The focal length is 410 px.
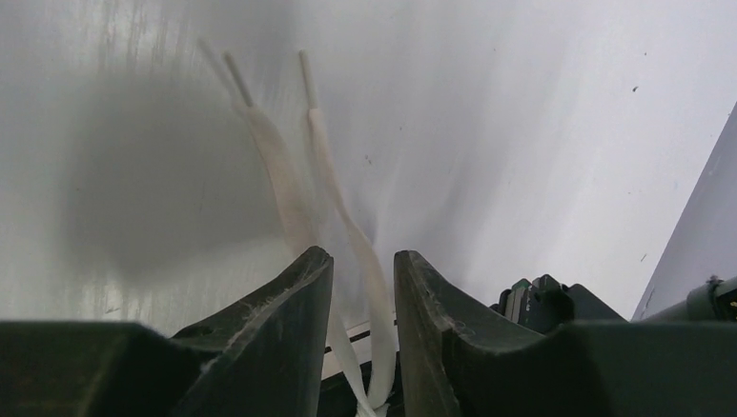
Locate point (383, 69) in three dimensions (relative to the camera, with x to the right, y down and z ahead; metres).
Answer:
(0.006, -0.050, 0.148)

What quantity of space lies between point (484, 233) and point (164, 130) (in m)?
0.174

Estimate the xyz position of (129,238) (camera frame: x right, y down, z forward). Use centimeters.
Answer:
(-6.9, 0.9, 11.7)

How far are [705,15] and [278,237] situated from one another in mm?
358

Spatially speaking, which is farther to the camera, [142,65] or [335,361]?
[335,361]

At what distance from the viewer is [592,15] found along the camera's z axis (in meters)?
0.215

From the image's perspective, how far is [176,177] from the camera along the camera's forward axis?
119 mm

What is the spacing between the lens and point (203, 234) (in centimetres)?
13.1

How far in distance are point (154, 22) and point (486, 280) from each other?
0.217m

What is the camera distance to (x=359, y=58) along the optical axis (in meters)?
0.141

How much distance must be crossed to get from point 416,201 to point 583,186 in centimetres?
16.3

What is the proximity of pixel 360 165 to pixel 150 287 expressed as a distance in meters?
0.083

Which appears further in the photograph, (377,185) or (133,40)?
(377,185)

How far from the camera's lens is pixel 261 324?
7.9 cm

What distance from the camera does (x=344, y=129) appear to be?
14.8 centimetres

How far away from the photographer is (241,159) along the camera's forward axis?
12.9 cm

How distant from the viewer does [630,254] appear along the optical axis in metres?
0.415

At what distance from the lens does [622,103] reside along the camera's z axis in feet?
0.902

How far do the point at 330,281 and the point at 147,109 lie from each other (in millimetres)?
89

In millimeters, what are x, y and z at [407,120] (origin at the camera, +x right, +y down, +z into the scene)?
(16, -35, 164)

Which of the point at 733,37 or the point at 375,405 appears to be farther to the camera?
the point at 733,37

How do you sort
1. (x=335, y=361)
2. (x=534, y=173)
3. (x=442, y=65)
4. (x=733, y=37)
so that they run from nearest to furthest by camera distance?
(x=442, y=65) → (x=335, y=361) → (x=534, y=173) → (x=733, y=37)

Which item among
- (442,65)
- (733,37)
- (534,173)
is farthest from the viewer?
(733,37)
